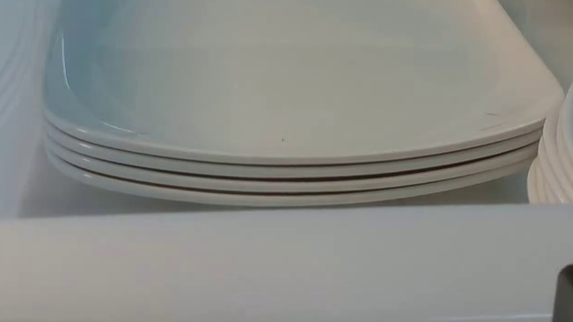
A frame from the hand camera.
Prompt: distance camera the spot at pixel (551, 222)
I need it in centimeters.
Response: 15 cm

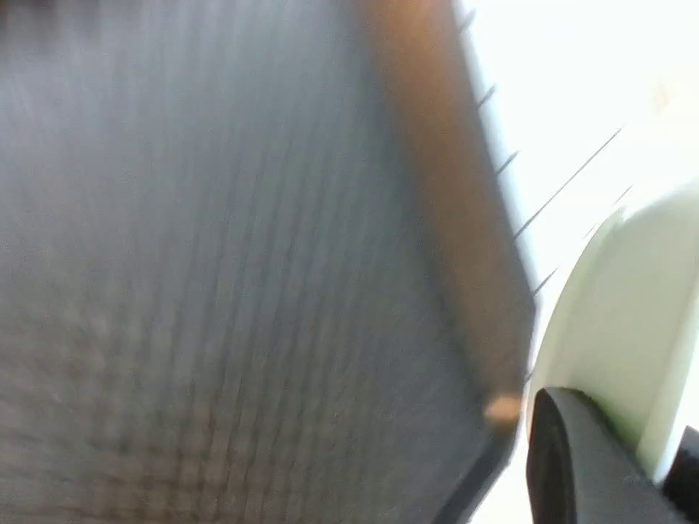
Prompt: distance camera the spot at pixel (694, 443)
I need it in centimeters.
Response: 9 cm

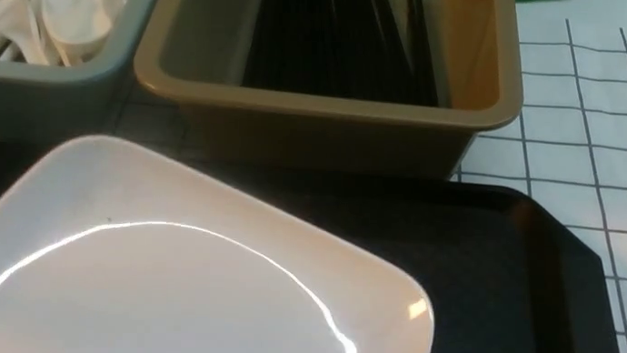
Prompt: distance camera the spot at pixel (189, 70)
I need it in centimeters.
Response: 54 cm

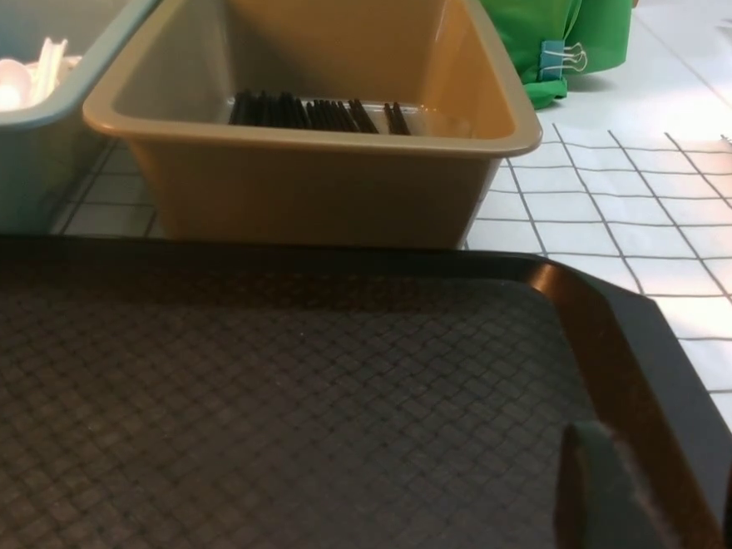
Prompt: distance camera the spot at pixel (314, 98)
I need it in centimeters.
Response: 64 cm

